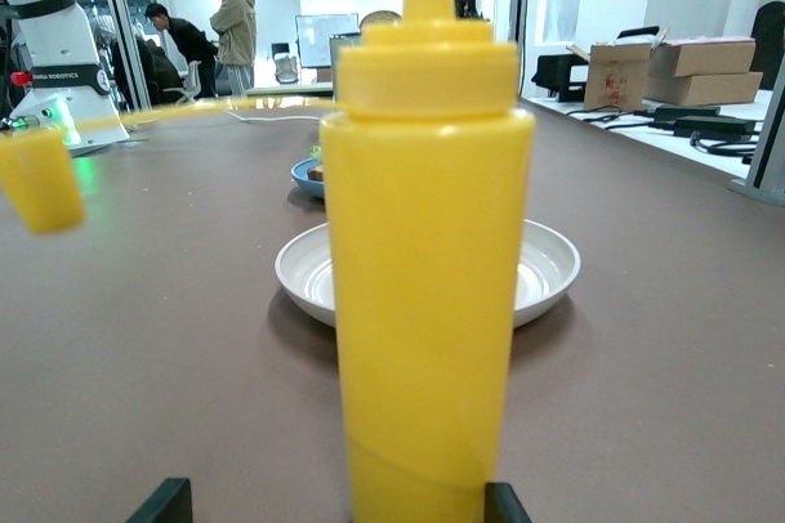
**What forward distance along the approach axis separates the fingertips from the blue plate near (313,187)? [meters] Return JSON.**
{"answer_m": 0.395}

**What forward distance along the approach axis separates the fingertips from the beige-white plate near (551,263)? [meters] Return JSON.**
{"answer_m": 0.180}

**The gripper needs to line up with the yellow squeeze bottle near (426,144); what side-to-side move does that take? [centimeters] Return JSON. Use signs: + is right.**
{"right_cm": 1.9}

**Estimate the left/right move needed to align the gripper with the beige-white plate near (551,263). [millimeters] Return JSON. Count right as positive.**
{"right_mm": 130}

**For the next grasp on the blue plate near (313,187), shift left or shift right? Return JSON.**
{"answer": "left"}

